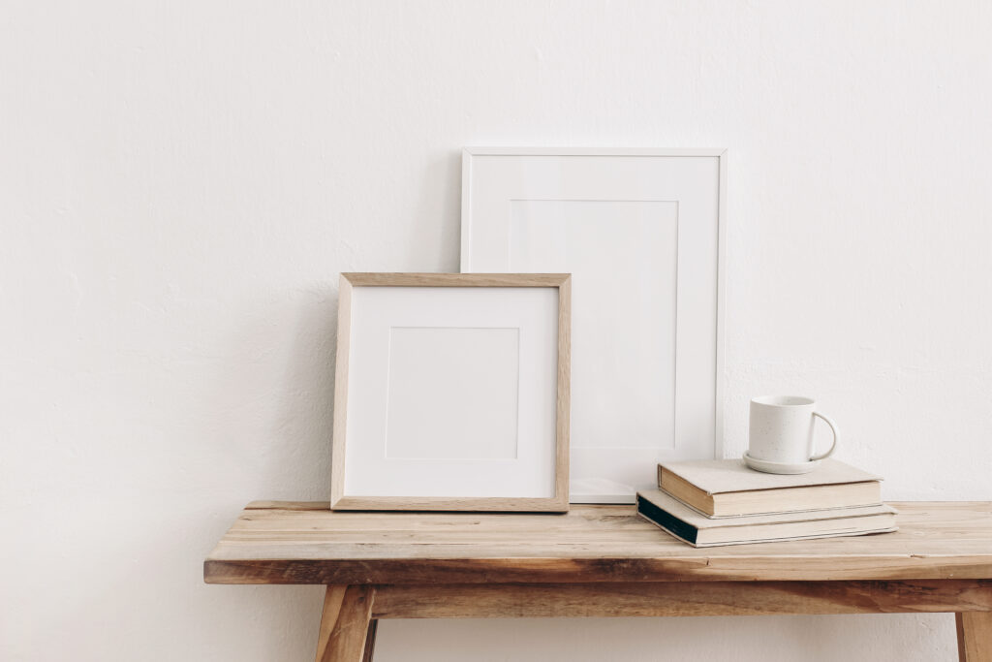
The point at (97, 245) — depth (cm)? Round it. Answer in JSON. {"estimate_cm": 103}
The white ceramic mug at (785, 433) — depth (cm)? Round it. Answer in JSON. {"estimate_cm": 92}
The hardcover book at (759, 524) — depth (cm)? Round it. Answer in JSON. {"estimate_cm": 87}
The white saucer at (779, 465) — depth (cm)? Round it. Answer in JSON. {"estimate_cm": 92}
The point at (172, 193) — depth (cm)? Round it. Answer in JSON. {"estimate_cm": 103}
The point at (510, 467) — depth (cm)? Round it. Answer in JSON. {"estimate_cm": 97}
